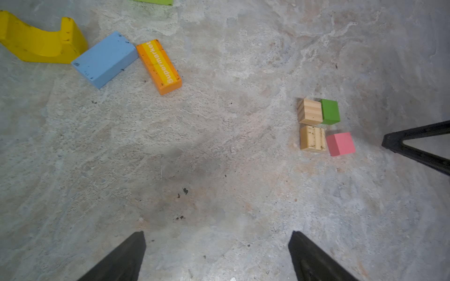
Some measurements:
After a 90-degree clockwise rotation of the image, is the yellow arch positioned above or below the blue block at <104, 59>?
Above.
Scanning the image column by column from right to left, which do you reach first, the blue block at <104, 59> or the yellow arch?
The blue block.
